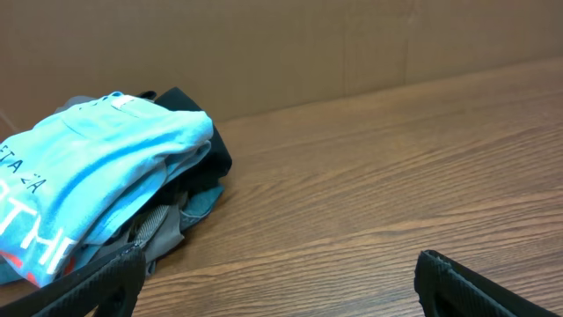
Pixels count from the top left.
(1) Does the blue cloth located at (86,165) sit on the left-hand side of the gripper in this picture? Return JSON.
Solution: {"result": true}
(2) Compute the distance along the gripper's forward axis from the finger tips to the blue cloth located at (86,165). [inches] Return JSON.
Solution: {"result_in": 5.9}
